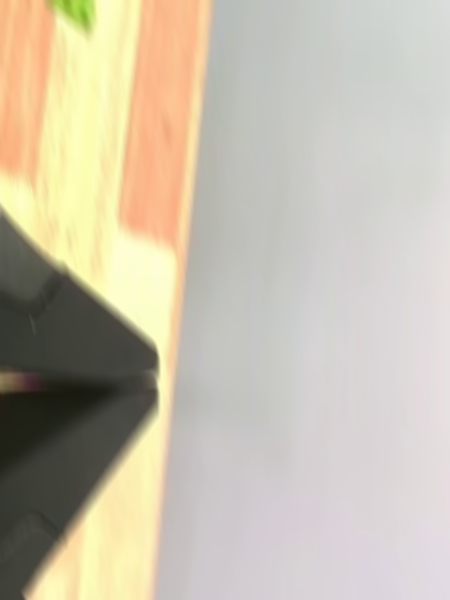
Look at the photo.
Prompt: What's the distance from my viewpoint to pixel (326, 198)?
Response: 101.4 centimeters

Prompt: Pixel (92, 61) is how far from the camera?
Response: 43.5 centimeters

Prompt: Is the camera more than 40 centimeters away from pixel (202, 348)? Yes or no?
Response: Yes

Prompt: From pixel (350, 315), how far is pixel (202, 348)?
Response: 21.2 centimeters

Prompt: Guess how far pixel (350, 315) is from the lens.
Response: 98.3 centimeters

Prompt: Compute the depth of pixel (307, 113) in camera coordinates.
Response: 104.1 centimeters

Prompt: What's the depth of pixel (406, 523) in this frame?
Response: 92.1 centimeters

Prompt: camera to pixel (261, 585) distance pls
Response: 98.3 centimeters

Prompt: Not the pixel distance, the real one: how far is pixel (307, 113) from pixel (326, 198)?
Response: 12.4 centimeters

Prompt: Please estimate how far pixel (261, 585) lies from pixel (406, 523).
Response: 21.0 centimeters

